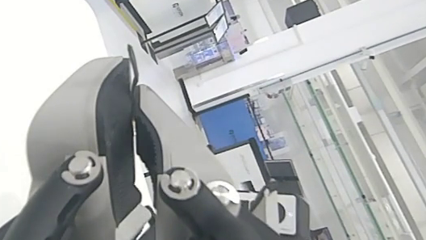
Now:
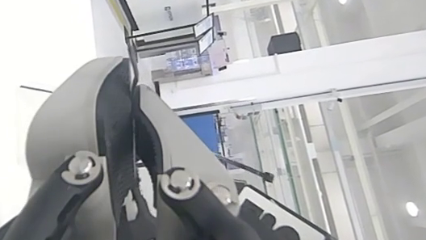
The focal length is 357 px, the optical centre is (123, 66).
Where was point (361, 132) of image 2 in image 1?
[404, 85]
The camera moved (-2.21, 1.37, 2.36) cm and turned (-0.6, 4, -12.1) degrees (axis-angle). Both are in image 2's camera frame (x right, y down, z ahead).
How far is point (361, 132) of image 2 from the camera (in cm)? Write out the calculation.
In image 1: (404, 85)
Lens distortion: small
Without the rotation = (404, 85) rotated by (0.6, -4, 12.1) degrees = (356, 133)
Parallax in x = 356 - 361 = -5 px, too small to triangulate
Depth by eye ≈ 397.0 cm
